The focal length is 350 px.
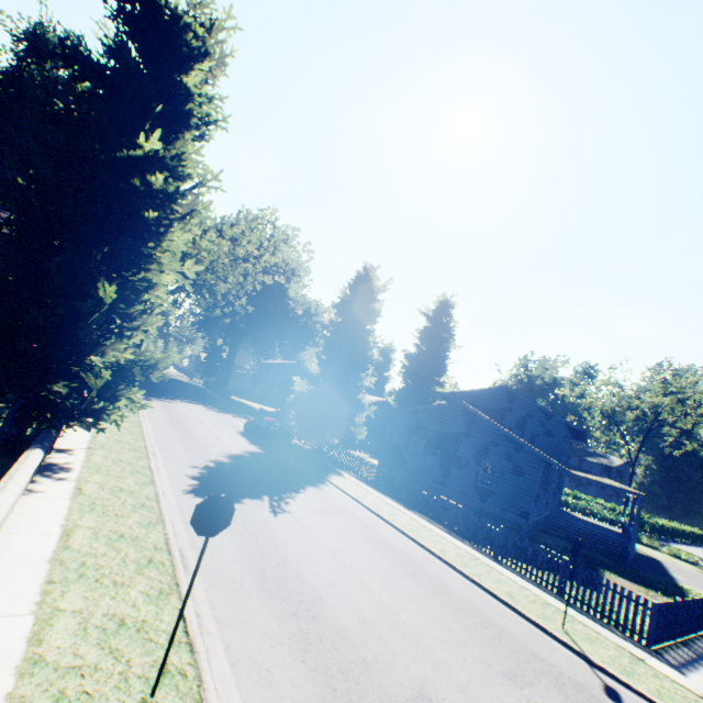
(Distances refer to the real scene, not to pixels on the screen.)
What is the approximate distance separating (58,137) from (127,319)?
5246 mm

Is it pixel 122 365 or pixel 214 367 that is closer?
pixel 122 365

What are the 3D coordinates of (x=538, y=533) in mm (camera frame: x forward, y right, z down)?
(22969, 12238, 11879)

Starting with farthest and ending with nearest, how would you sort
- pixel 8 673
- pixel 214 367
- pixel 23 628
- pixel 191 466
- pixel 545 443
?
pixel 214 367 > pixel 545 443 > pixel 191 466 > pixel 23 628 > pixel 8 673

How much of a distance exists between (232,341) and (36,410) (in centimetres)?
5431

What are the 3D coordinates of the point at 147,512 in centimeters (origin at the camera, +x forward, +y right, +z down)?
(864, -501, 396)

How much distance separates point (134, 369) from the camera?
1255 cm

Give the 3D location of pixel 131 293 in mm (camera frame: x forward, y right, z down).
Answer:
(11203, -7019, -1838)

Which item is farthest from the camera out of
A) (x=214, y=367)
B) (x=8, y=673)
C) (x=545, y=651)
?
(x=214, y=367)

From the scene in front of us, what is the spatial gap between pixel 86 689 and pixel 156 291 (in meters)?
10.2

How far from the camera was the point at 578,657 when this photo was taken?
27.6 feet

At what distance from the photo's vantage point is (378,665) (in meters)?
5.98

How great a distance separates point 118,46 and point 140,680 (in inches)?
606

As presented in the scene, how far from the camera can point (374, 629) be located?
6.93 meters

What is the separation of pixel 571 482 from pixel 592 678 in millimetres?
78103

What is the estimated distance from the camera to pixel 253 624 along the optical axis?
6.03m

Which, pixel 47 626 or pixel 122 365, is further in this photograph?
pixel 122 365

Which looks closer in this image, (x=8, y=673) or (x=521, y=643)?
(x=8, y=673)

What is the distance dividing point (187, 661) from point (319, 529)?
22.6ft

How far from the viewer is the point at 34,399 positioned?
10.4 m

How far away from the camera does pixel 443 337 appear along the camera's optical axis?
53.2 metres

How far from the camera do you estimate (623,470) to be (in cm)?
7044

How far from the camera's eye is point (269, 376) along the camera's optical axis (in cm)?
7331
